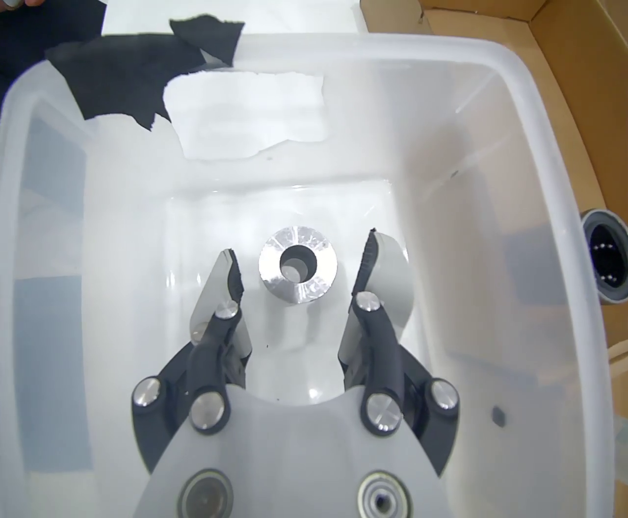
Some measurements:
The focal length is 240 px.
Question: Please tell me the depth of the torn white label at (245, 115) as seen from the camera. (Unit: cm) Number only.
Answer: 10.7

Question: Give me the range from the camera to the surface at (88, 85). (Unit: cm) Number only.
Answer: 8.1

Question: Which would the camera see as farther away: the surface at (497, 113) or the surface at (137, 343)?
Answer: surface at (137, 343)

Question: What depth does the camera see the surface at (478, 79) at in cm? Number only.
Answer: 9.5

